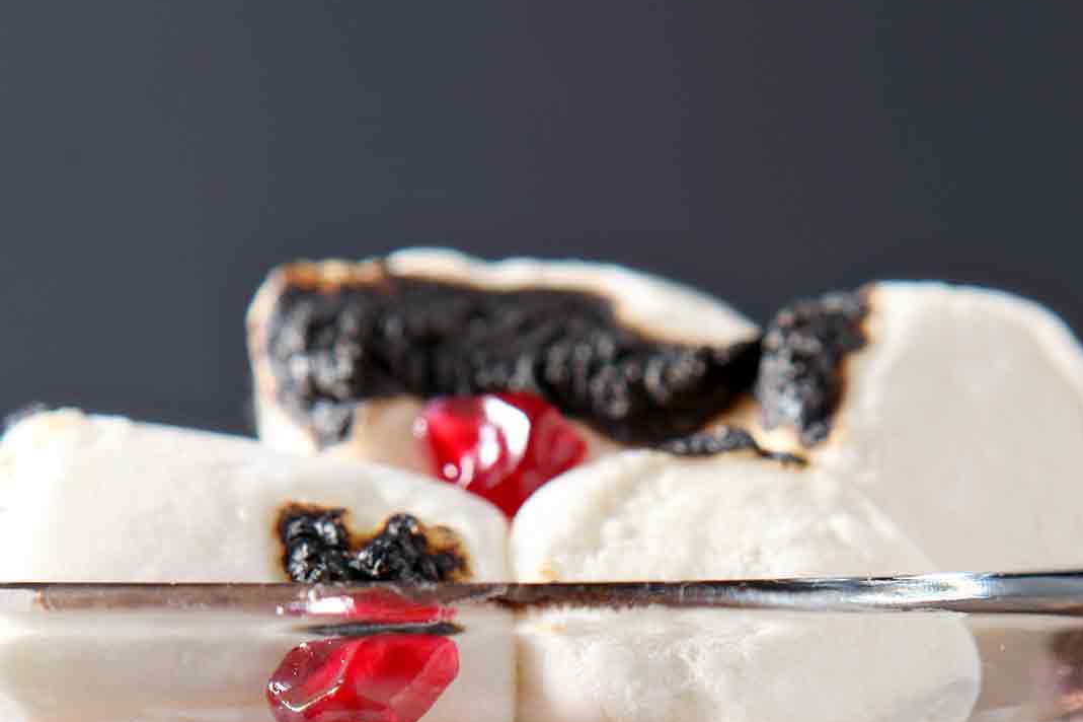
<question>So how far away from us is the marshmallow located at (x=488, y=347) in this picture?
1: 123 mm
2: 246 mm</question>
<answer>2</answer>
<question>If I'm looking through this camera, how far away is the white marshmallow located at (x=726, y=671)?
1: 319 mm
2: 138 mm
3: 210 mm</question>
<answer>3</answer>
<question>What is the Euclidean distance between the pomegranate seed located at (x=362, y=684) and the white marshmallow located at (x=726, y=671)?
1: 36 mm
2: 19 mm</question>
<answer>2</answer>
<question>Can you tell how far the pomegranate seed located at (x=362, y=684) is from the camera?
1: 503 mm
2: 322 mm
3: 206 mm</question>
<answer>3</answer>
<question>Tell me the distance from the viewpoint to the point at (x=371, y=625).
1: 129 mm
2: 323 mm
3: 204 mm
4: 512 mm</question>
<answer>3</answer>
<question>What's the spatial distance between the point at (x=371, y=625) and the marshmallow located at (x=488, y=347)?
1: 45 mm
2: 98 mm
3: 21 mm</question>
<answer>1</answer>
